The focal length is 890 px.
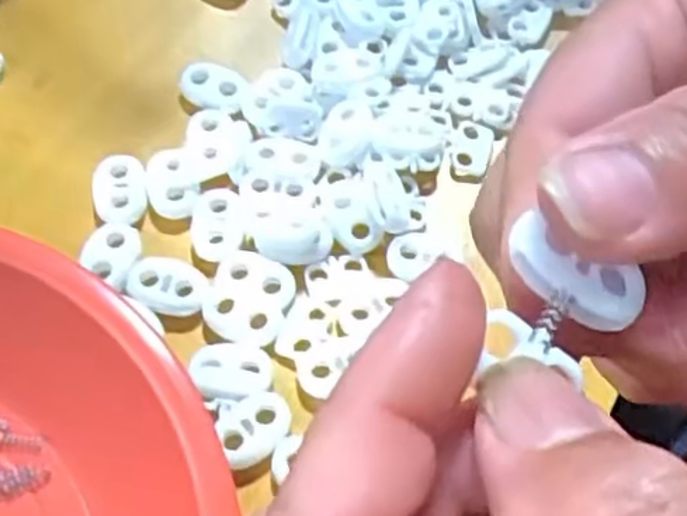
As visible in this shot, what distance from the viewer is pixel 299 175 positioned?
0.266m

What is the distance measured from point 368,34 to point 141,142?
8.0 cm

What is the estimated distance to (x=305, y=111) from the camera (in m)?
0.274

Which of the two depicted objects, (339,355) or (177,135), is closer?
(339,355)

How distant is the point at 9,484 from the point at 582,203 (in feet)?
0.553

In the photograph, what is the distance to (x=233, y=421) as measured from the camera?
0.768 feet

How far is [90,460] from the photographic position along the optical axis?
0.751ft

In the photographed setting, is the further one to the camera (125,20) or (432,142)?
(125,20)

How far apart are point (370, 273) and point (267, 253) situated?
3.0cm

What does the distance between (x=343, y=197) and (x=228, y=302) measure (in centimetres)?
4.7

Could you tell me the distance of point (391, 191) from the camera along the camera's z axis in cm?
25.9

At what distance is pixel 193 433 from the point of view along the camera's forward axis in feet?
0.713

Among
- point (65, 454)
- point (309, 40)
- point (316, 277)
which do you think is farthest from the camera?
point (309, 40)

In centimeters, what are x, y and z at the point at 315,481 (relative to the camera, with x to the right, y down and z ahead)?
(-0.3, 2.5, 10.3)

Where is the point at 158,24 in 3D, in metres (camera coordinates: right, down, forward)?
(-0.063, -0.079, 0.305)

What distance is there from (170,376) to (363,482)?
0.417 feet

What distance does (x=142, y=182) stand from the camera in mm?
266

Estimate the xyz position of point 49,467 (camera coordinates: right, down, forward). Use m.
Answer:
(-0.074, 0.053, 0.231)

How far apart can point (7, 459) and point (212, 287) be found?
0.222 ft

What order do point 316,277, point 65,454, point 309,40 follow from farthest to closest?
point 309,40 > point 316,277 > point 65,454

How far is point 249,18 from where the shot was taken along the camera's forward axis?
302 millimetres

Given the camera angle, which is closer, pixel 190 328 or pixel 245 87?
pixel 190 328

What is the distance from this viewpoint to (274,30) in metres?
0.300
